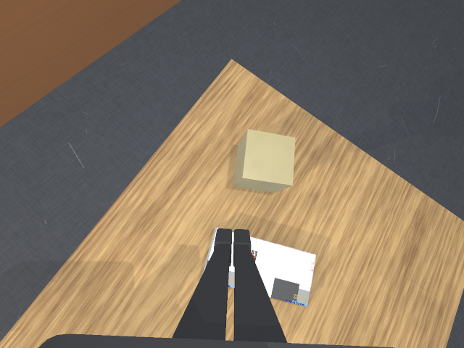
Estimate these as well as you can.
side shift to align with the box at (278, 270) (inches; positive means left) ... -1.8
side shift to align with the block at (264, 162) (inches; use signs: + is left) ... -1.2
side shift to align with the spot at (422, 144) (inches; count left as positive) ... -10.6
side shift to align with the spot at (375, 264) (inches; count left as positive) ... -6.8
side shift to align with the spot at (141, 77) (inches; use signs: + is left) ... 4.5
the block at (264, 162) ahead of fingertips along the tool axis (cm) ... 9.8
